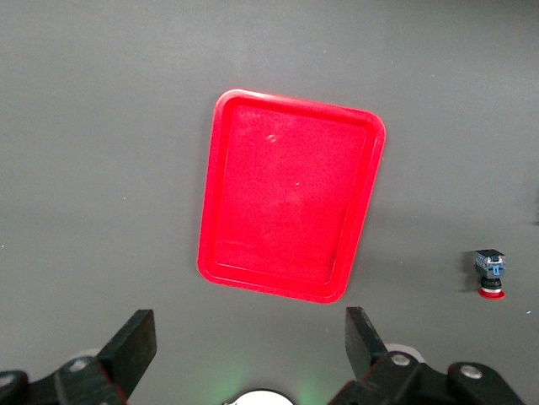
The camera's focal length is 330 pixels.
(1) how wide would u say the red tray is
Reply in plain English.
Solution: The estimated width of the red tray is 270 mm.
